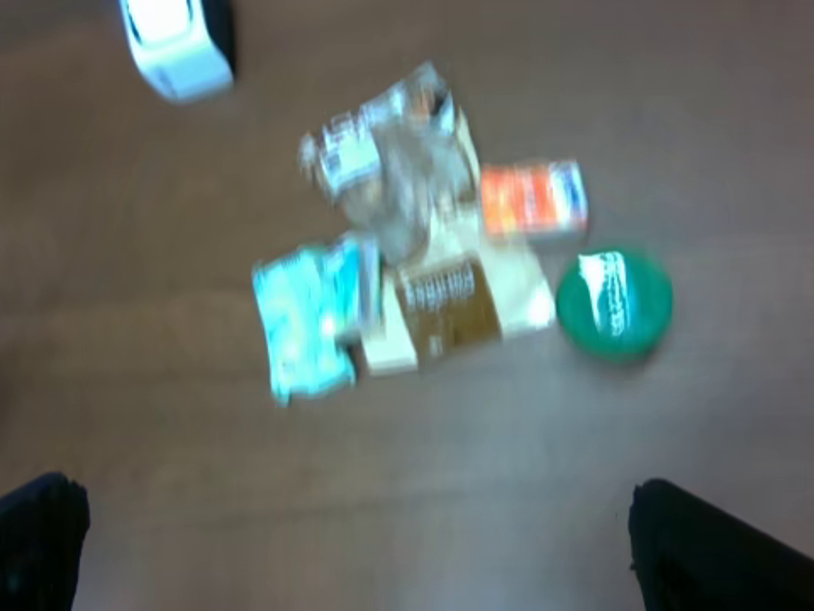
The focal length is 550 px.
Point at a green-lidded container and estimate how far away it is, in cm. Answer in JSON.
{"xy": [616, 294], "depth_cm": 32.2}
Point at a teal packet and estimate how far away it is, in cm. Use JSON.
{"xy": [314, 287], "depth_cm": 46.0}
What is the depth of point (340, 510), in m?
0.450
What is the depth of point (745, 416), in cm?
35.9
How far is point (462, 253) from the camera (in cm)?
42.2
